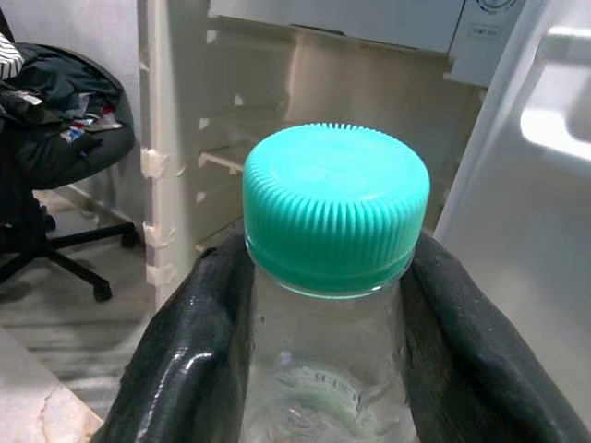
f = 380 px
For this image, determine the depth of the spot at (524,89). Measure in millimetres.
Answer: It's about 189 millimetres away.
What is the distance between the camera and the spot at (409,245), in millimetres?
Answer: 66 millimetres, roughly.
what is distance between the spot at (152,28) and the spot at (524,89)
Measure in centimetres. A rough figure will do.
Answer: approx 44 centimetres
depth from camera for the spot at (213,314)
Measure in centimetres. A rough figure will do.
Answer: Around 6 centimetres.
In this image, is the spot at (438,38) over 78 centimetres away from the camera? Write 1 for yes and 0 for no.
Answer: 0
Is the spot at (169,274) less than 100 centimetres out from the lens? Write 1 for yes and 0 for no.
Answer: 1
